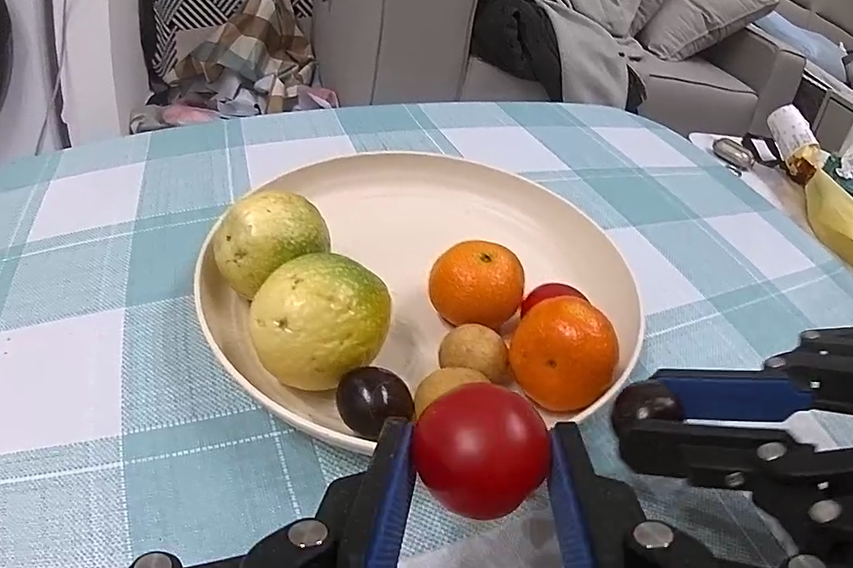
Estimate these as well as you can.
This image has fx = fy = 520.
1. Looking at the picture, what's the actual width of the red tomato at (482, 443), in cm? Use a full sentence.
For the red tomato at (482, 443), the width is 2.9 centimeters.
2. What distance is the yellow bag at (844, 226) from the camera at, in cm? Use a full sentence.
Looking through the camera, the yellow bag at (844, 226) is about 53.2 centimeters away.
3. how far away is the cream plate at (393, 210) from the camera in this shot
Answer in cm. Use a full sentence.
From the viewpoint of this photo, the cream plate at (393, 210) is 28.0 centimeters away.
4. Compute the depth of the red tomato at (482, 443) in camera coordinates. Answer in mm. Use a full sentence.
Along the camera's viewing axis, the red tomato at (482, 443) is 106 millimeters out.
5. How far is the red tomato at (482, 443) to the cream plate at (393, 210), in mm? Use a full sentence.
The estimated distance from the cream plate at (393, 210) to the red tomato at (482, 443) is 197 millimeters.
